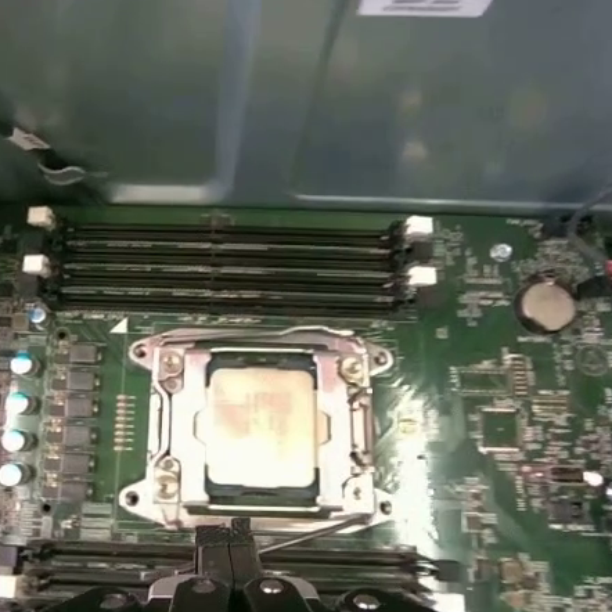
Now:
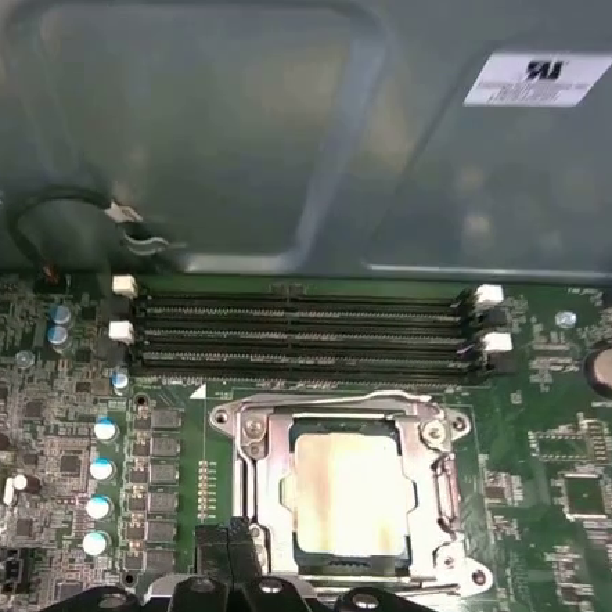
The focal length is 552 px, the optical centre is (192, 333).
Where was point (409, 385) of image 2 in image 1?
[333, 319]
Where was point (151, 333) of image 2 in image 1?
[73, 266]
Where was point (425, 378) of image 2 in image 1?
[350, 312]
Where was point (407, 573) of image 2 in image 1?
[315, 503]
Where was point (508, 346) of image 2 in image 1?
[433, 280]
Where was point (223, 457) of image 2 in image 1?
[142, 391]
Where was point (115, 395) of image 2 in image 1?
[36, 329]
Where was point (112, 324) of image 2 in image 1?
[27, 258]
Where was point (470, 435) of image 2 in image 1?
[390, 370]
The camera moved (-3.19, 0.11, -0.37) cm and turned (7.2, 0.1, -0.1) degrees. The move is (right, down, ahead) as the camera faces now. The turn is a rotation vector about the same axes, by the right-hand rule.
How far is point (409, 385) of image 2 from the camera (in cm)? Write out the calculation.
Match in image 1: (333, 319)
Lens distortion: small
Corrected for the turn = (333, 319) rotated by (-7.2, -0.1, 0.1) degrees = (333, 389)
Shift in x = 333 - 409 = -76 px
Pixels from centre = 333 - 192 = 141 px
Depth = (focal length * move right - pixels from centre * move ahead) / shift = (552 * (-3.19) - 141 * (-0.37)) / (-76) = (-1760.88 - (-52.17)) / (-76) = -1708.71 / (-76) = 22.5 cm
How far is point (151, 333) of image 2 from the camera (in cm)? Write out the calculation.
Match in image 1: (73, 266)
Lens distortion: small
Corrected for the turn = (73, 266) rotated by (-7.2, -0.1, 0.1) degrees = (73, 335)
Shift in x = 73 - 151 = -78 px
Pixels from centre = 73 - 192 = -119 px
Depth = (focal length * move right - pixels from centre * move ahead) / shift = (552 * (-3.19) - (-119) * (-0.37)) / (-78) = (-1760.88 - 44.03) / (-78) = -1804.91 / (-78) = 23.1 cm
